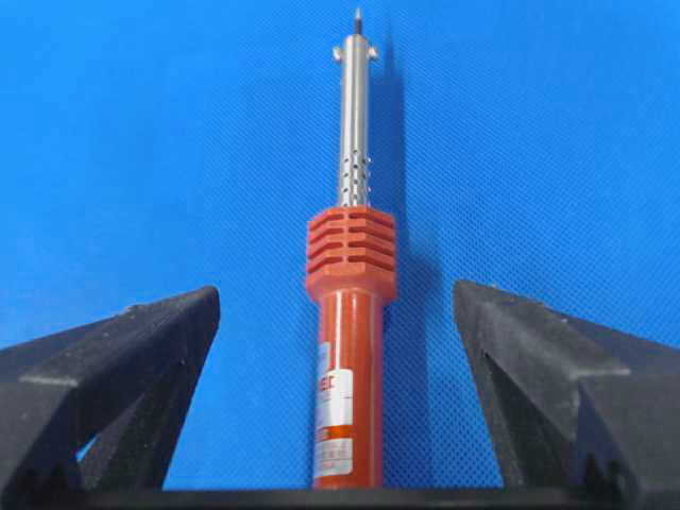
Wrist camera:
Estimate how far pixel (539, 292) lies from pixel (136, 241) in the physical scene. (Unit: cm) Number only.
10.8
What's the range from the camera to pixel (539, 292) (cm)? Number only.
16.2
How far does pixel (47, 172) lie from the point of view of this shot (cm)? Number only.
20.8
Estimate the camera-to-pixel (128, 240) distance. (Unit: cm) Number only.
19.3
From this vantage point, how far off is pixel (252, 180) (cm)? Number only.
19.2
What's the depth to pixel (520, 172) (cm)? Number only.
17.8
